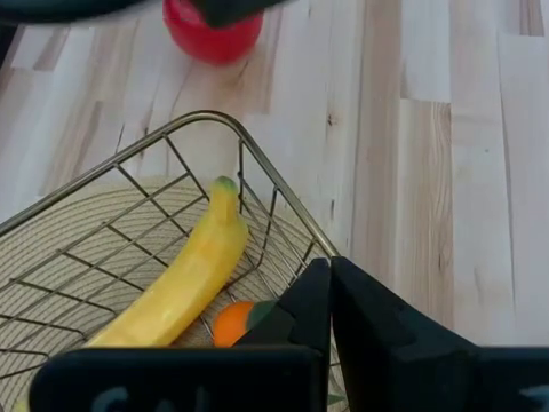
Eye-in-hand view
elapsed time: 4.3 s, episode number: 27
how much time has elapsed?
4.3 s
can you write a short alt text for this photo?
a robot gripper reaches over a wire basket holding fruit on a light wooden surface.
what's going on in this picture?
a black gripper is held over a metal wire basket with a yellow banana and something orange in it, and a round red object sits on the wood surface behind.
If I'm looking through this camera, how far away is the yellow banana at x=182, y=275 (mm)? Roughly is fine. Tell me briefly.
220 mm from the camera.
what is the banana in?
the banana is in a wire basket.
